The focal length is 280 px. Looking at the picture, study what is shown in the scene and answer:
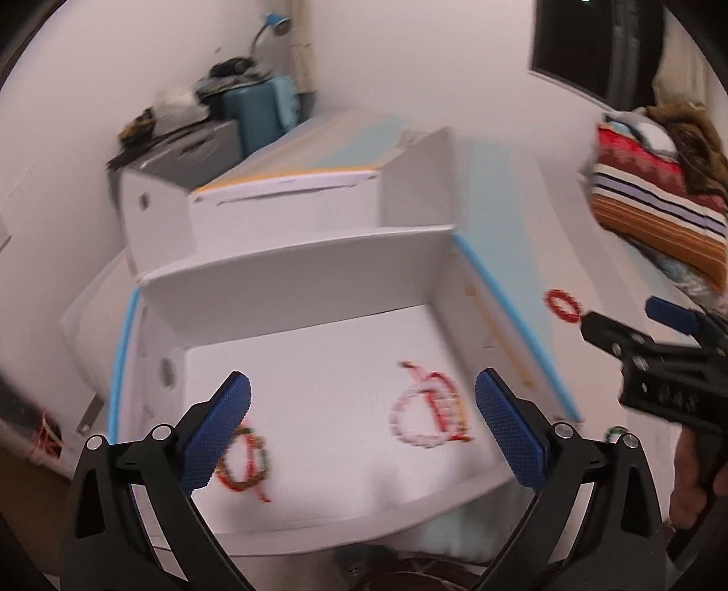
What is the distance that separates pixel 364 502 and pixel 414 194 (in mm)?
375

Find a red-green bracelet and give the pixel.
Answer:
(248, 464)

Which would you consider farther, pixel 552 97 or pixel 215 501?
pixel 552 97

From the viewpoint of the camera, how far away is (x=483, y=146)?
0.968 metres

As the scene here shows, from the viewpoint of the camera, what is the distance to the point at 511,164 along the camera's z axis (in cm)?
87.2

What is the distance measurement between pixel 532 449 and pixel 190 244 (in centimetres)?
48.7

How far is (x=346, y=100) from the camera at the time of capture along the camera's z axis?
3.550ft

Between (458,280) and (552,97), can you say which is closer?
(458,280)

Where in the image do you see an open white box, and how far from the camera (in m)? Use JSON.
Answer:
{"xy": [291, 282], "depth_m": 0.277}

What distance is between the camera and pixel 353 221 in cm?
48.4

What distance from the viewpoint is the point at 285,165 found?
0.739 m

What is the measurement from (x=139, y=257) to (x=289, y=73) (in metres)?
1.192

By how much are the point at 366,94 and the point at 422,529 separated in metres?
1.434

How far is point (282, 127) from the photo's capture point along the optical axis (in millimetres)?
1006

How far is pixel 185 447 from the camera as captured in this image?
0.059m

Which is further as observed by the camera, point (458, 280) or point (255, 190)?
point (255, 190)

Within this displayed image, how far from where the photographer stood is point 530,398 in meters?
0.199

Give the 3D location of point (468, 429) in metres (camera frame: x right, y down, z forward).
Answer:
(0.112, 0.138, 0.256)

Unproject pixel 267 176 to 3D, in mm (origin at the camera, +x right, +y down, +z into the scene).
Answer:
(-164, -212, 432)
